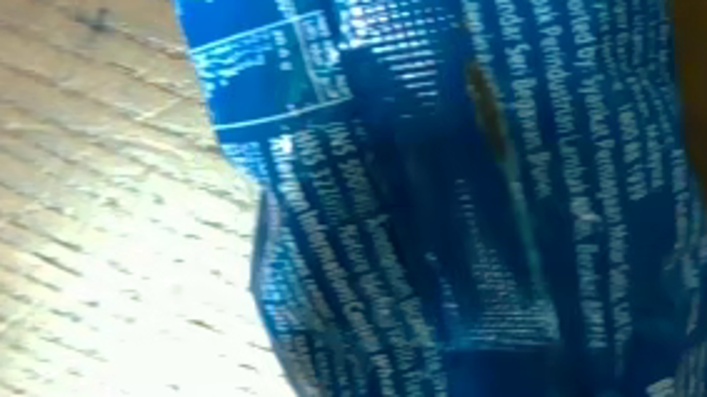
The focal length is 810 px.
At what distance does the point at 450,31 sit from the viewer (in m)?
0.078

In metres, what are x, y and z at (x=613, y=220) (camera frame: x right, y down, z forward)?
(0.027, 0.002, 0.081)

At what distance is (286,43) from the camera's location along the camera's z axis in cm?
8.3

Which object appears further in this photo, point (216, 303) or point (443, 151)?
point (216, 303)

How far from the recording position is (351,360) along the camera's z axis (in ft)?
0.292

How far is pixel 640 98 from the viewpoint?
0.264 ft

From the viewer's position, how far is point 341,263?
87 millimetres

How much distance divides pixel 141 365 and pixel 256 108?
54 millimetres

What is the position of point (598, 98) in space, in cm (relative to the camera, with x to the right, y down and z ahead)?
(2.4, -1.0, 7.9)

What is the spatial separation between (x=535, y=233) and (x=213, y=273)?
0.177 ft

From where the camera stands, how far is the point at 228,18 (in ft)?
0.281

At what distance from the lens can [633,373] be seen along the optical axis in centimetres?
8.2

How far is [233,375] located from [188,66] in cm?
4.5

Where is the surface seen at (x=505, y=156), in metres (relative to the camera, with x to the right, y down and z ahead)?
(0.015, -0.004, 0.079)

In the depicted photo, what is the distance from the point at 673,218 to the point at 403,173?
2.9cm

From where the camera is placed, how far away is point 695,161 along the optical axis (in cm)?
10.4

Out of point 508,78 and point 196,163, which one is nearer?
point 508,78

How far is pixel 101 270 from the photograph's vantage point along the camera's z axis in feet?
0.394

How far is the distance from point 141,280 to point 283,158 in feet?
0.142
